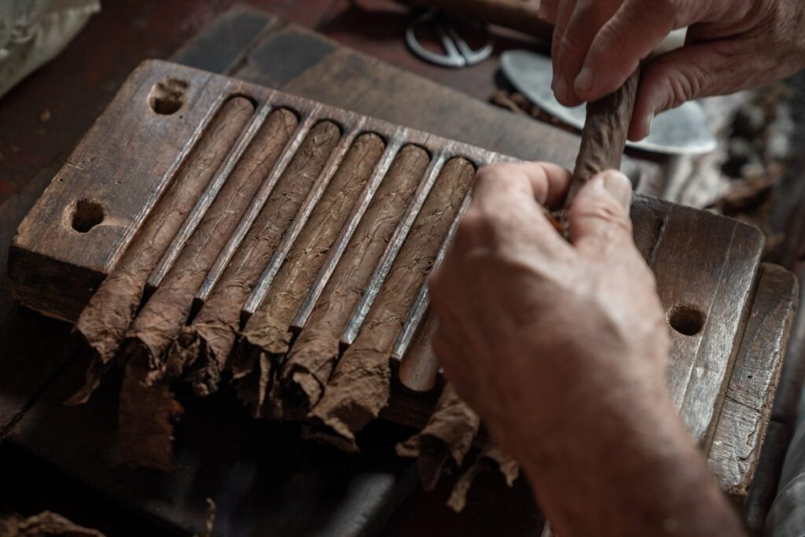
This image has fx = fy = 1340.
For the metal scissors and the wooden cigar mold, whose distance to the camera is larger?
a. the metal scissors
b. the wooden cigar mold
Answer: a. the metal scissors
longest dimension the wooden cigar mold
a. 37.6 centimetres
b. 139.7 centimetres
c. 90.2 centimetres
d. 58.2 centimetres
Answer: a. 37.6 centimetres
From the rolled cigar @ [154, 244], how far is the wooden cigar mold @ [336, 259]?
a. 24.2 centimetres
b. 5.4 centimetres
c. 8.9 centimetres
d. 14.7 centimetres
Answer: c. 8.9 centimetres
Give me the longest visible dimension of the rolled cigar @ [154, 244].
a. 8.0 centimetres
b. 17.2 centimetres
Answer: b. 17.2 centimetres
